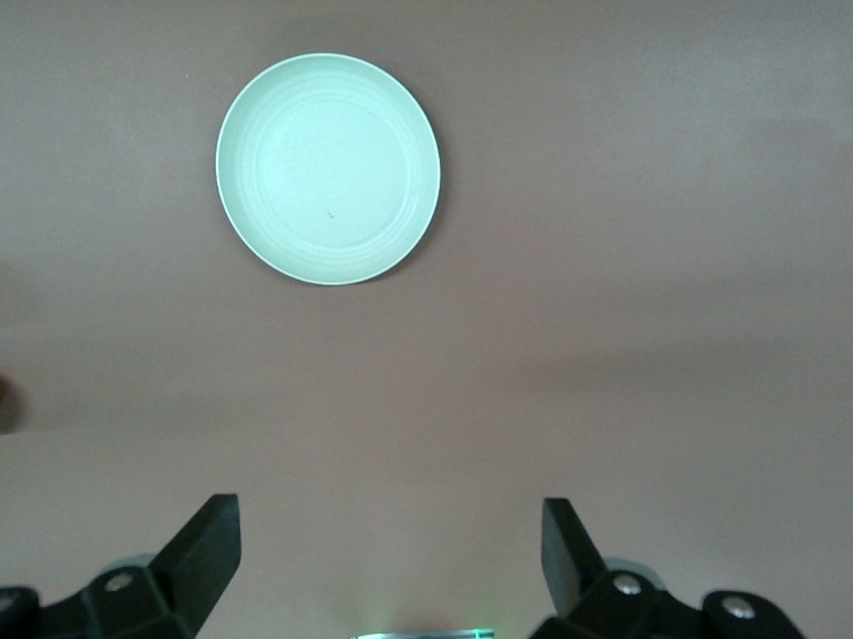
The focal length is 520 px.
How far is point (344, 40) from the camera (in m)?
0.511
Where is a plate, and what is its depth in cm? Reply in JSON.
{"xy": [329, 167], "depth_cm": 53.6}
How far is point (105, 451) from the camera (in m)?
0.622
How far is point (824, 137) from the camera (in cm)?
53.2
